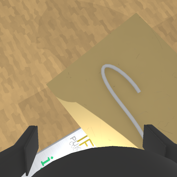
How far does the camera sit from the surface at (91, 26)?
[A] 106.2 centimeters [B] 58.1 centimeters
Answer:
[A]
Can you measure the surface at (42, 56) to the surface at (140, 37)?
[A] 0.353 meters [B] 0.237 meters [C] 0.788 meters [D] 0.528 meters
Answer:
[C]
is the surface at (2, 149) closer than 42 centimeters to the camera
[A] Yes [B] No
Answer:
[B]
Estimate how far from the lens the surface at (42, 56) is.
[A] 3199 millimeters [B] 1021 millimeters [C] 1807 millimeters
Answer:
[B]
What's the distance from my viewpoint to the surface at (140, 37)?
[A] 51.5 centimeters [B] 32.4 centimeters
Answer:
[B]
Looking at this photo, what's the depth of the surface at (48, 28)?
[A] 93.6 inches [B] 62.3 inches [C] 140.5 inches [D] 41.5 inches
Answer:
[D]
